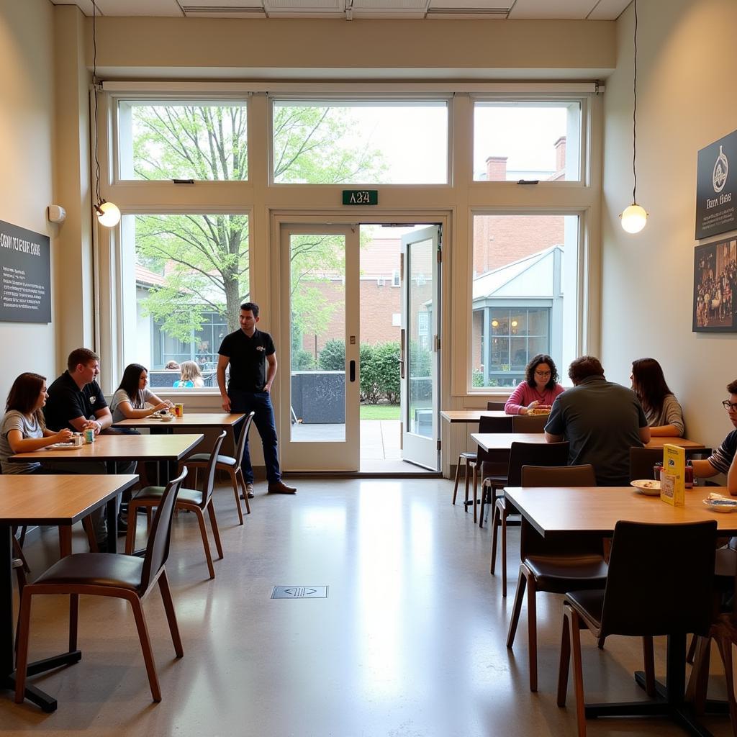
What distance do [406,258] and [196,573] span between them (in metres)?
4.20

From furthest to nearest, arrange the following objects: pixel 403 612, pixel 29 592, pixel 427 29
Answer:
1. pixel 427 29
2. pixel 403 612
3. pixel 29 592

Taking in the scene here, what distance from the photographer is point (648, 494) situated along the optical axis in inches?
111

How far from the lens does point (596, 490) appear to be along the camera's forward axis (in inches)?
115

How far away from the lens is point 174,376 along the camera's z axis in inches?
260

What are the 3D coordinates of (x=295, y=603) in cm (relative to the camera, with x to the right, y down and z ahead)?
(-40, 128, 346)

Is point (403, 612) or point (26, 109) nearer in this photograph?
point (403, 612)

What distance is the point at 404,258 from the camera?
6.97 metres

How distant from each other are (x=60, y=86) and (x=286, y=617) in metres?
5.29

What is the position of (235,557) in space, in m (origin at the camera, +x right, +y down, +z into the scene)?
(-0.87, 1.24, 4.17)

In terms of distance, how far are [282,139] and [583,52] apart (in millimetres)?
3041

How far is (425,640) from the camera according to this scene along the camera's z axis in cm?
304

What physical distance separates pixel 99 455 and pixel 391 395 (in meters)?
11.7

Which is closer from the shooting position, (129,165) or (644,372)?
(644,372)

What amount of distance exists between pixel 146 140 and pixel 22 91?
1.38 metres

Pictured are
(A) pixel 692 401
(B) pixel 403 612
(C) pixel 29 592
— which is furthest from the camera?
(A) pixel 692 401

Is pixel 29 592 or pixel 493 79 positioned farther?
pixel 493 79

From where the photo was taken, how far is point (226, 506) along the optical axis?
5480 millimetres

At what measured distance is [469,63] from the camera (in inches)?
240

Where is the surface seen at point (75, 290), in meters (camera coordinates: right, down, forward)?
(-2.76, -0.73, 5.97)

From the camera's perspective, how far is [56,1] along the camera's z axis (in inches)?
227

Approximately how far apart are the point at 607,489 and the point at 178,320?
16.0 ft

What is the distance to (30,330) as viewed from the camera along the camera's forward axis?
5.30 m
